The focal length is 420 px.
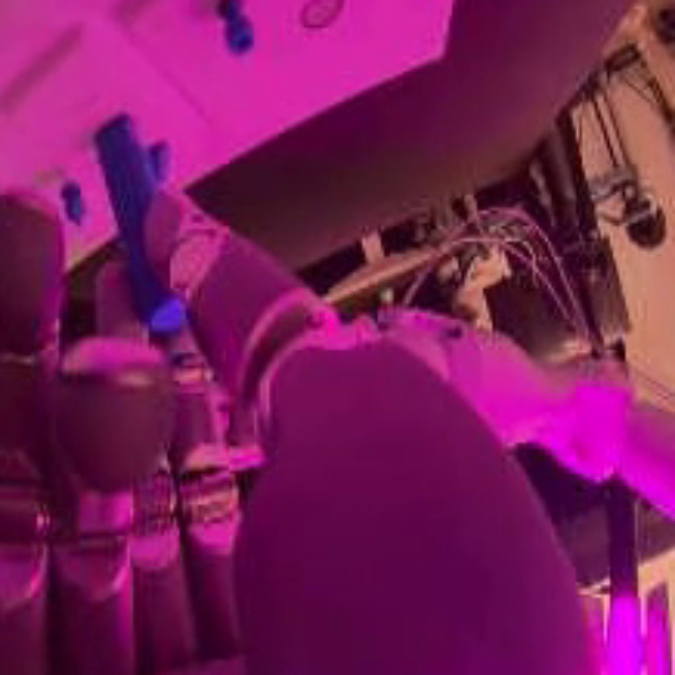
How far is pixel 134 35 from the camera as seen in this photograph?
157 mm

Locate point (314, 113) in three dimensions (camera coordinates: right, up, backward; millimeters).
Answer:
(-14, 134, -298)

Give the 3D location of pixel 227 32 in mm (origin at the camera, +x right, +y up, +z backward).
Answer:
(-43, 108, -162)

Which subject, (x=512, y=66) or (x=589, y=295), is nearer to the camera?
(x=512, y=66)

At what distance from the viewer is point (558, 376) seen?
1.593 feet

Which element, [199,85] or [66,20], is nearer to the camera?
[66,20]

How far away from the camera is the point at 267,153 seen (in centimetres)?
32.6

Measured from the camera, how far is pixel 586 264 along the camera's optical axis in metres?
0.62

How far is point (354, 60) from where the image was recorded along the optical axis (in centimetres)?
25.4

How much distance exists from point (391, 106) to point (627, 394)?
15.84 inches

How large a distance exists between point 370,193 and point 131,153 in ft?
1.24

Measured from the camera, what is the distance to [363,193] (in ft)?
1.71

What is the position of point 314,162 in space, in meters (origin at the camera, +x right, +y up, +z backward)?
(-0.019, 0.131, -0.381)

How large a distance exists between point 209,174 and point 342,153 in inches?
5.13

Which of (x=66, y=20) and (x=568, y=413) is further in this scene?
(x=568, y=413)

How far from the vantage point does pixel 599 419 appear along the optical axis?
0.47 meters

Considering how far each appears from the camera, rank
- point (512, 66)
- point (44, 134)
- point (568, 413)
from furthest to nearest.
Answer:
point (568, 413) > point (512, 66) > point (44, 134)

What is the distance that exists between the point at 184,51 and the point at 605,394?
53.0cm

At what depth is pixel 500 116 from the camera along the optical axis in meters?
0.43

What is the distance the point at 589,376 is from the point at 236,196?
449 millimetres

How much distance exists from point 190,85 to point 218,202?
0.17m

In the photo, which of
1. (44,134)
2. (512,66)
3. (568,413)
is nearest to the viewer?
(44,134)

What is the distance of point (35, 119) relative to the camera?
0.16 metres
